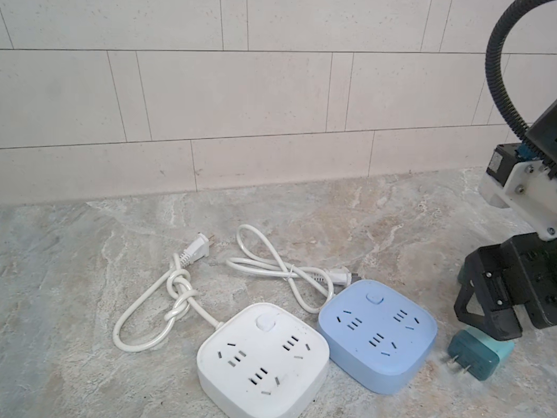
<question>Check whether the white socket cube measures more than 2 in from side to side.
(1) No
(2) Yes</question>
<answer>2</answer>
